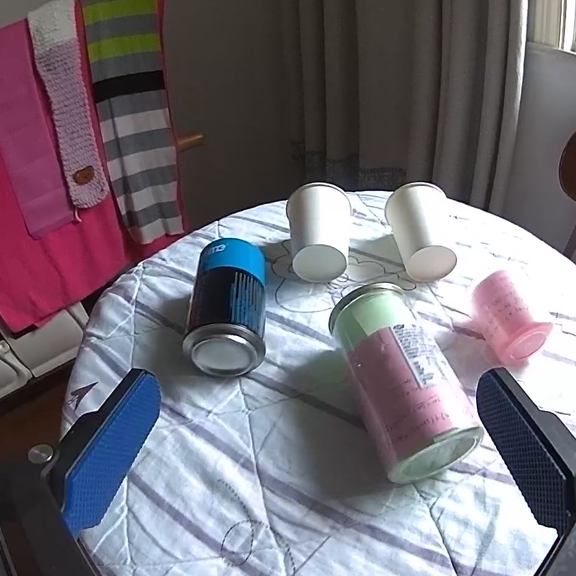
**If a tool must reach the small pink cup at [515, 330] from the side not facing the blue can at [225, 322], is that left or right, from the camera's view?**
Right.

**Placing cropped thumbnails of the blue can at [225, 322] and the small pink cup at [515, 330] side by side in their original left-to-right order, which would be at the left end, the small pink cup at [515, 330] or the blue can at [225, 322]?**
The blue can.

